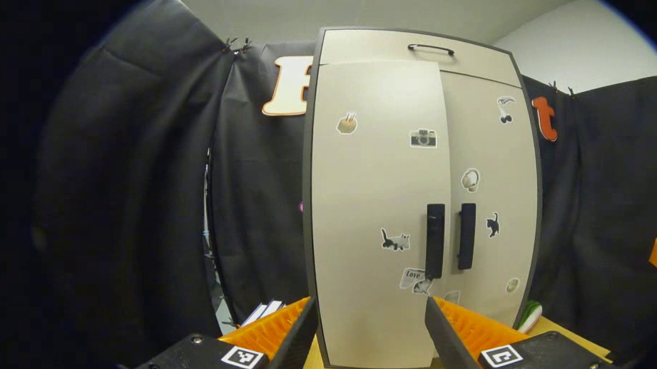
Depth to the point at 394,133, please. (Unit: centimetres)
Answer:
~38.5 cm.
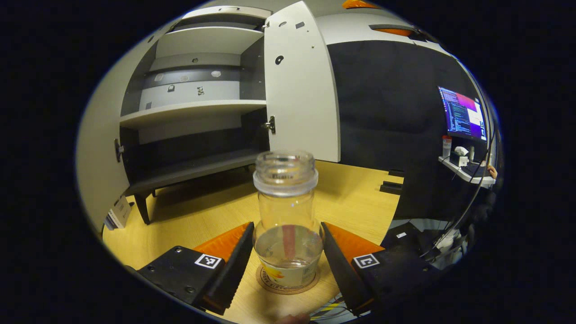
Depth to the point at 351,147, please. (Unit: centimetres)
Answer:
~98.8 cm.
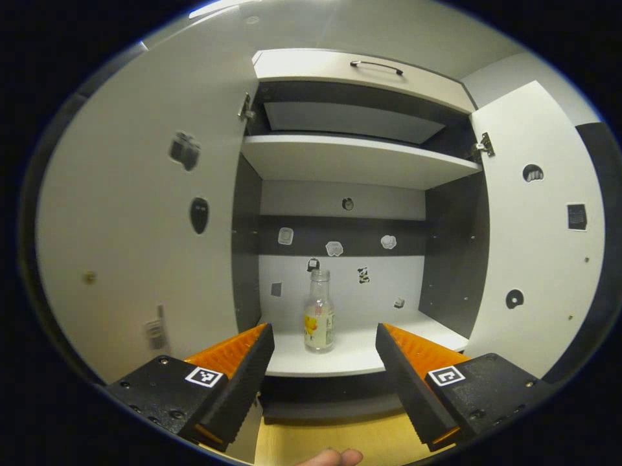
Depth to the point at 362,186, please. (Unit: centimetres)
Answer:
~56.1 cm.
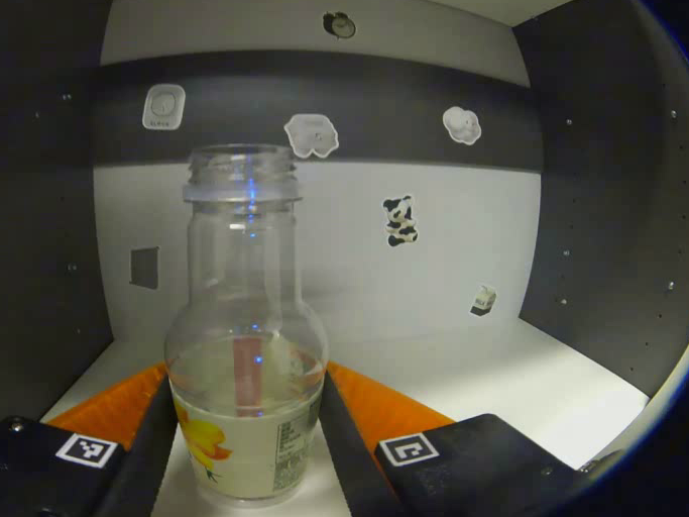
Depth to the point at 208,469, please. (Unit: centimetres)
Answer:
~10.1 cm.
